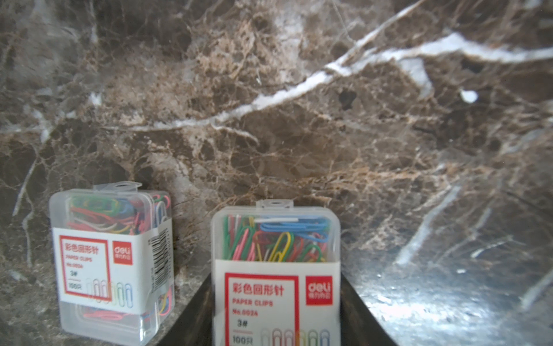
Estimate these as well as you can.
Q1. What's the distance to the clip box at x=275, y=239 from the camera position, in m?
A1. 0.076 m

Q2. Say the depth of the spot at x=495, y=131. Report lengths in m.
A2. 0.081 m

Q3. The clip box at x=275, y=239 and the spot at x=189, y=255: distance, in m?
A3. 0.063 m

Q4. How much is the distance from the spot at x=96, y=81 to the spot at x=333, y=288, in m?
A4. 0.157 m

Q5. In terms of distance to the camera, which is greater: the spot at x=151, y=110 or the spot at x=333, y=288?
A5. The spot at x=151, y=110

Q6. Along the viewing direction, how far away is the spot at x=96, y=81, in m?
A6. 0.110 m

